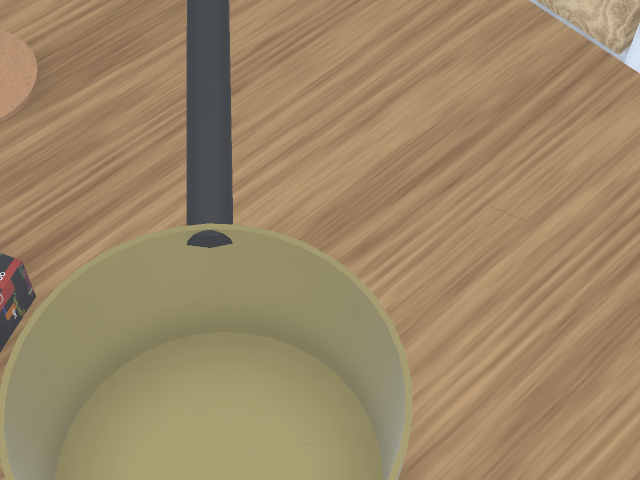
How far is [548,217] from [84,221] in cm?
26.7

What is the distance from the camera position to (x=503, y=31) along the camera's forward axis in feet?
2.225

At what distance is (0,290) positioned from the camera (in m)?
0.514

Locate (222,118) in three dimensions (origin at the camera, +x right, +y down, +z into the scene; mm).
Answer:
(-47, -59, 494)

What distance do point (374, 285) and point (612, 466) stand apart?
0.509 ft

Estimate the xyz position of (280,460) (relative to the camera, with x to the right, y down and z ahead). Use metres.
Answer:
(-0.019, 0.108, 0.500)

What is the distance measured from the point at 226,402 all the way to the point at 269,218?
119 millimetres

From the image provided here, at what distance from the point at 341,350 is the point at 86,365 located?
4.92 inches

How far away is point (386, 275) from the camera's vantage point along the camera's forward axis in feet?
1.862

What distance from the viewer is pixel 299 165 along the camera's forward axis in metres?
0.610

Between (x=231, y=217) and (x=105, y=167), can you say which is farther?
(x=105, y=167)

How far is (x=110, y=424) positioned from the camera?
0.509 metres

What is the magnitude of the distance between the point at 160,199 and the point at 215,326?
98 millimetres

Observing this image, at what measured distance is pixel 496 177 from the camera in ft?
1.996

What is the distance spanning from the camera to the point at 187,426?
0.509 m

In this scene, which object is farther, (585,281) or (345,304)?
(585,281)

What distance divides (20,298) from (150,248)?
108 mm

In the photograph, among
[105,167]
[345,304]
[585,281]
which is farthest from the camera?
[105,167]

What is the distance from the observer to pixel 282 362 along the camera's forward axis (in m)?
0.531

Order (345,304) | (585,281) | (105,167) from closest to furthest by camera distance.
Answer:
1. (345,304)
2. (585,281)
3. (105,167)

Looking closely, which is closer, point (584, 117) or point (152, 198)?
point (152, 198)

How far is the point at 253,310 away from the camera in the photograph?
0.521 meters

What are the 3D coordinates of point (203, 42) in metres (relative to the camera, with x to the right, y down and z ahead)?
(-0.058, -0.098, 0.509)
